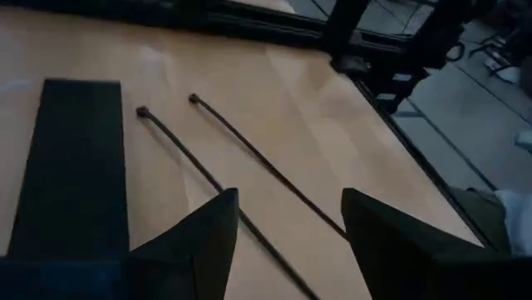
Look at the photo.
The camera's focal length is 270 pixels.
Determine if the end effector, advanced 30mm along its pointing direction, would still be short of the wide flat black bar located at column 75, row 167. yes
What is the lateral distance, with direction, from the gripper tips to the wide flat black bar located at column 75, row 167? 131mm to the left
